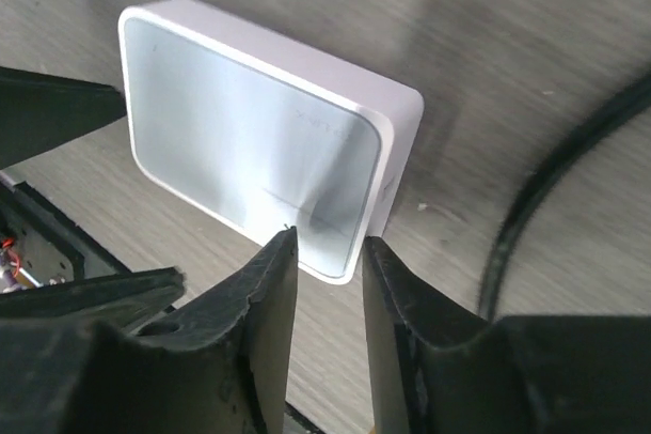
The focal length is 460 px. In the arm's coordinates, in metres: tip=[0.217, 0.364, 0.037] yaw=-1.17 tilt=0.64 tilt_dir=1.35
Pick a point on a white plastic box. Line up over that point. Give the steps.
White plastic box: pixel (273, 132)
Spot straight below the gripper: (325, 242)
Error right in the image ≈ -0.017 m
Error up in the image ≈ 0.035 m
Image right, in the arm's axes = (cos(yaw), sin(yaw)) = (cos(-1.17), sin(-1.17)) = (0.390, -0.921)
Image up, in the arm's axes = (-sin(yaw), cos(yaw)) = (0.921, 0.390)
Move = error right × image right + error up × image up = -0.017 × (0.390, -0.921) + 0.035 × (0.921, 0.390) = (0.026, 0.029) m
Target = tip + move = (0.217, 0.364) + (0.026, 0.029) = (0.243, 0.393) m
Length of the move = √(0.026² + 0.029²) = 0.039 m
Lined up before the move (within 0.02 m)? 0.039 ≥ 0.02, so no
